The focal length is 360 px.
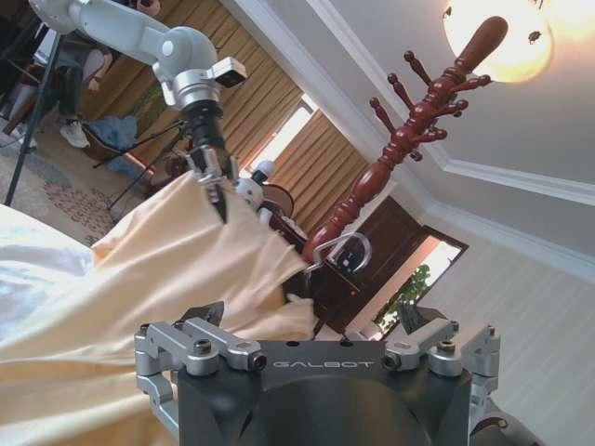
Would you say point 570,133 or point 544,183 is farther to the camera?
point 544,183

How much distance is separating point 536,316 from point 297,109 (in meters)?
3.72

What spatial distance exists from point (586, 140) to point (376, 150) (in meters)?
2.59

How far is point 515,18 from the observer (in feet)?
5.16

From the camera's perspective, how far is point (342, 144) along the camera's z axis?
534.3 centimetres

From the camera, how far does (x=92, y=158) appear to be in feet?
11.72

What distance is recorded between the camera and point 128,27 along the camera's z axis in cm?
59.3

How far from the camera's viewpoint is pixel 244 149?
4915 mm

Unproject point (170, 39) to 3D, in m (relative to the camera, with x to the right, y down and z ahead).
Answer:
(-0.197, -0.300, 0.578)

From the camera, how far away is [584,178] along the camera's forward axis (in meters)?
2.77

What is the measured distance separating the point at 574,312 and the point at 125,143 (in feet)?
15.44

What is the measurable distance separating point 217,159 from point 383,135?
14.727ft

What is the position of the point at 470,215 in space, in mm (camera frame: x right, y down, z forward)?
(2359, -150, 4811)

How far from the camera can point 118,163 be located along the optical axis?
382.1cm

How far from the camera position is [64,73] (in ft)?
8.89

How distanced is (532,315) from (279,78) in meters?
4.01

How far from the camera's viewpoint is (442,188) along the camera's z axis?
15.698 feet

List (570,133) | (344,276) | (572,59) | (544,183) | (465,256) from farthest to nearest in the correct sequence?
(465,256)
(344,276)
(544,183)
(570,133)
(572,59)

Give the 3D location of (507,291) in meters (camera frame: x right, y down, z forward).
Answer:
(2.304, 0.700, 3.889)

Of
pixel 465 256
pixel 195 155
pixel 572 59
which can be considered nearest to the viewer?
pixel 195 155

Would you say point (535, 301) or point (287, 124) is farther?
point (287, 124)

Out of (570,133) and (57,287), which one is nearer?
(57,287)

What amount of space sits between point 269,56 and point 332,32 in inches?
60.86
